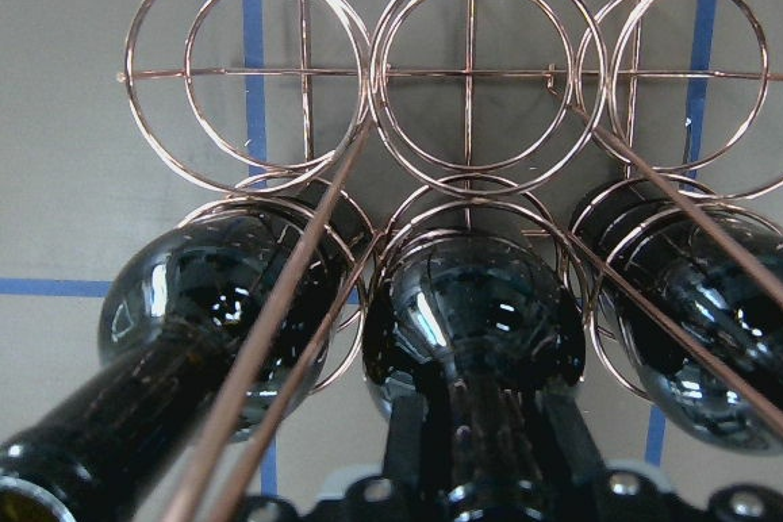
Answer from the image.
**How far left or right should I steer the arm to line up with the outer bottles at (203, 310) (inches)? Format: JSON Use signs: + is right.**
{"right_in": -3.0}

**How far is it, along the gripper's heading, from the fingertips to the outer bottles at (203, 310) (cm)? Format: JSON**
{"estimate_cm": 1.8}

